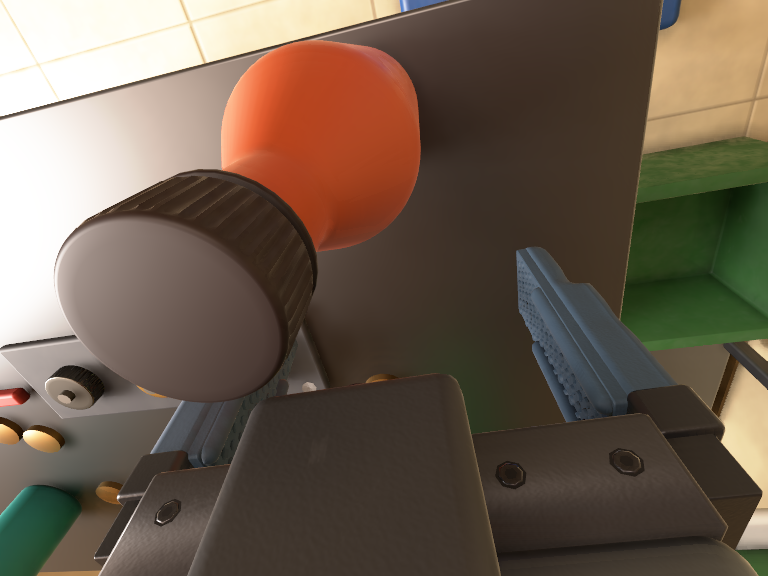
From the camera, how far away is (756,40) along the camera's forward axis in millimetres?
846

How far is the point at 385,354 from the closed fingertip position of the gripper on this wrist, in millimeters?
194

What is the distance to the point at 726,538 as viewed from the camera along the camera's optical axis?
69mm

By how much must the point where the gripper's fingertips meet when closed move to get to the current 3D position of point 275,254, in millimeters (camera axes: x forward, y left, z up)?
(-106, 21, 10)

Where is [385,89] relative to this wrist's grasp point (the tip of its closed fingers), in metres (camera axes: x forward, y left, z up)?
(-0.042, 0.005, 0.065)

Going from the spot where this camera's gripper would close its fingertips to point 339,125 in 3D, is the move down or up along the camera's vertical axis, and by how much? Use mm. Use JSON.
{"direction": "up", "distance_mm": 47}

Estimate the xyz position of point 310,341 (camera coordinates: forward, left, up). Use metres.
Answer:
(0.334, 0.064, -0.046)

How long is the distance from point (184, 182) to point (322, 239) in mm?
39

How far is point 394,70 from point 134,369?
5.63 inches

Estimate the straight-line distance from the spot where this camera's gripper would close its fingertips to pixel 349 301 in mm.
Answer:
162

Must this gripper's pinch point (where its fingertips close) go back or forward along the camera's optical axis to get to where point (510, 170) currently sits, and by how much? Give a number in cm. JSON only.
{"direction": "forward", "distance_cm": 9.5}

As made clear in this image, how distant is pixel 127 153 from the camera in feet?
0.862

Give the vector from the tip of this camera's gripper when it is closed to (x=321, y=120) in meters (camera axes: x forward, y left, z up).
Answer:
(-0.063, 0.021, 0.047)

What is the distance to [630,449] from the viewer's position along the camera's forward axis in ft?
0.203

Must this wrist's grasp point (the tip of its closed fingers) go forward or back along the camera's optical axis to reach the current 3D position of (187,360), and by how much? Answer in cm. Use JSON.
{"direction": "back", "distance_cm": 10.2}

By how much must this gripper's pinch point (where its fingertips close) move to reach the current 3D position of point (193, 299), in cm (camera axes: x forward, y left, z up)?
(-10.8, 3.1, 0.4)

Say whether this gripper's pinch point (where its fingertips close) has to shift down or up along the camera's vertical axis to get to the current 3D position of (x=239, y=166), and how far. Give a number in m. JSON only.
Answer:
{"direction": "up", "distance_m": 0.028}

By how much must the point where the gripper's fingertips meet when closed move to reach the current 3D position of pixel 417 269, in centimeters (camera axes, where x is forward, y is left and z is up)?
(13.9, -2.0, 1.9)

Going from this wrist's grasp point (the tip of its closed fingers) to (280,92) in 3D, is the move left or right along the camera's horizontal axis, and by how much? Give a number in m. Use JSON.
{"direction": "left", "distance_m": 0.033}

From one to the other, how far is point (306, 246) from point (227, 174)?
16mm
